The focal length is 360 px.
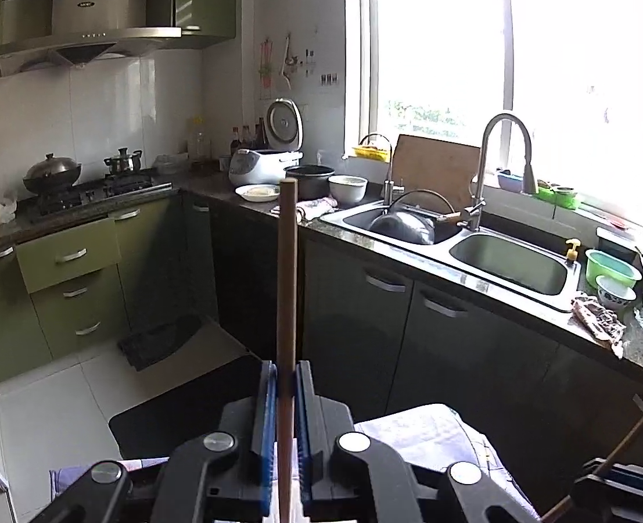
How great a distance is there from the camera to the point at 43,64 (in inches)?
51.24

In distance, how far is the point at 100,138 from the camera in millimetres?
1746

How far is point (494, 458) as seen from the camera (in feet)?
1.471

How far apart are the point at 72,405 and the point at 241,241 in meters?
1.127

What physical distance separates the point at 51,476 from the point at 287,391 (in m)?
0.533

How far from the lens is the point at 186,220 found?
172.9 centimetres

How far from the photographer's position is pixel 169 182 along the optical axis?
1.809 metres

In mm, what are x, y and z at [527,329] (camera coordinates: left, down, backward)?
(-473, 145, -708)

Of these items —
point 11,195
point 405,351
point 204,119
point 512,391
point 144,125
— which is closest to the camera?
point 512,391

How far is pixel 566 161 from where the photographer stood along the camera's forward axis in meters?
1.085

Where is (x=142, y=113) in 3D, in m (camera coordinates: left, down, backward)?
(1.092, -0.955, -1.899)

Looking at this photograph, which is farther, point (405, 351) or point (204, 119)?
point (204, 119)

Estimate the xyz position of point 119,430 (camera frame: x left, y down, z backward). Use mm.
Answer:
(837, 709, -1205)

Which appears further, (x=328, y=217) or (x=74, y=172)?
(x=74, y=172)

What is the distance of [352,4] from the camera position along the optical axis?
1.396 m

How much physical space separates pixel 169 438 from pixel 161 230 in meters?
1.007

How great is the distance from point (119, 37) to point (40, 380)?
179.8 cm

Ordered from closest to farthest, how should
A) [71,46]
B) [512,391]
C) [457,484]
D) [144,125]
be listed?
[457,484], [512,391], [71,46], [144,125]

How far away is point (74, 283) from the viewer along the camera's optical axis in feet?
4.551

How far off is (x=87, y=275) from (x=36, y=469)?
3.087 ft

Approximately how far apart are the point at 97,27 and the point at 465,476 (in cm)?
206.8

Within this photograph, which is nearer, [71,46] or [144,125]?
[71,46]

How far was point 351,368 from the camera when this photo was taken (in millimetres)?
1187
